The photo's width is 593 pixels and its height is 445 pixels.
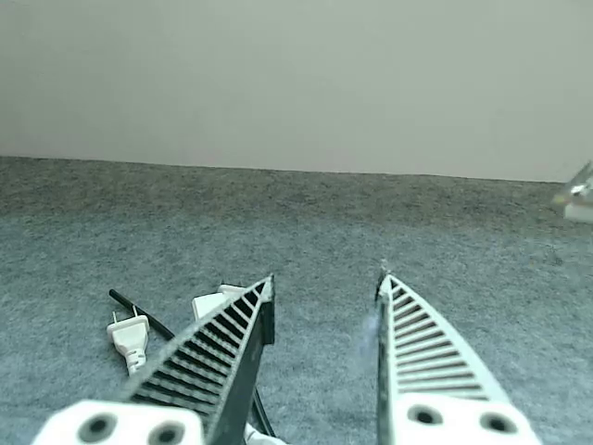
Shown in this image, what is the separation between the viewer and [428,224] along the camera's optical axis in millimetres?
391

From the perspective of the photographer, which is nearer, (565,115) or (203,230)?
(203,230)

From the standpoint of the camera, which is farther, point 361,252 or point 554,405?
point 361,252

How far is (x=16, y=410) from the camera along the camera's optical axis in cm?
21.8

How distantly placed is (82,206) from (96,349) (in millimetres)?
172

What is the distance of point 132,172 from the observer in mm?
435

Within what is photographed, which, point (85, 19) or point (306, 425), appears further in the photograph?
point (85, 19)

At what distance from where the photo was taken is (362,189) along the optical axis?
439 mm

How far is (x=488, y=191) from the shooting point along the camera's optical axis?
1.487 feet

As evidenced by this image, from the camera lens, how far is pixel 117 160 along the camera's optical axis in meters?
0.459

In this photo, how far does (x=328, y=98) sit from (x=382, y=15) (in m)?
0.089

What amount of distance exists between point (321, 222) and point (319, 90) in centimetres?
13.9

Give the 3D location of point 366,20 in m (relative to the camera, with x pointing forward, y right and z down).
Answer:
(0.387, 0.064, -0.187)

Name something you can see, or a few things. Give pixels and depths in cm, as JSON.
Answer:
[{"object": "loose plug", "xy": [130, 335], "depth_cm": 25.0}]

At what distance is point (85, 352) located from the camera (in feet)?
0.821

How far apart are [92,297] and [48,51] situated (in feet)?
0.850

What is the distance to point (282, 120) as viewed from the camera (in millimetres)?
440

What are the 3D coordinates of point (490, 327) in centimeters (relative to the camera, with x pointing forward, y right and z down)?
(28.8, 13.3, 7.1)
